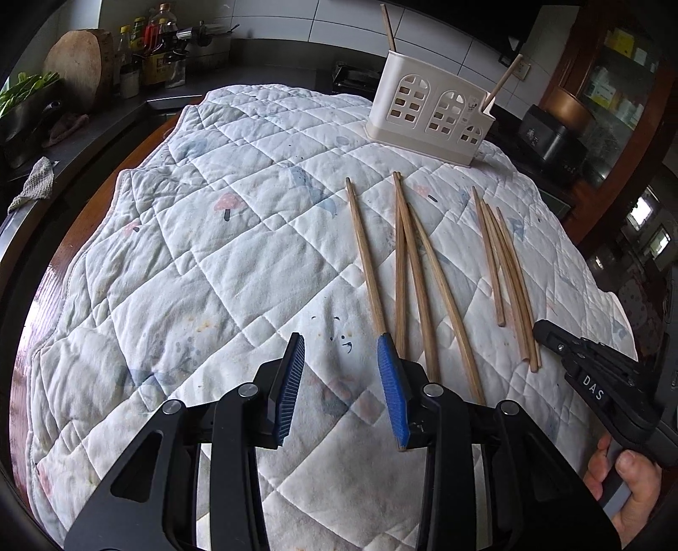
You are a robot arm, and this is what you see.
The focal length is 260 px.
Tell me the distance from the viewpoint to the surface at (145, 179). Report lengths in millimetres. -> Around 189 millimetres.
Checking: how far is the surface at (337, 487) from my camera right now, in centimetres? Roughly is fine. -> Looks like 10 centimetres.
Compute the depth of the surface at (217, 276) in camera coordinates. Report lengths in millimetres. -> About 163 millimetres from the camera.
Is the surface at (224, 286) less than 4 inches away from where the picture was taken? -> No
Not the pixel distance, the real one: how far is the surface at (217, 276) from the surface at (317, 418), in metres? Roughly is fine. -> About 0.11 metres apart.
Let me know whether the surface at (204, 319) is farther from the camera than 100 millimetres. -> Yes
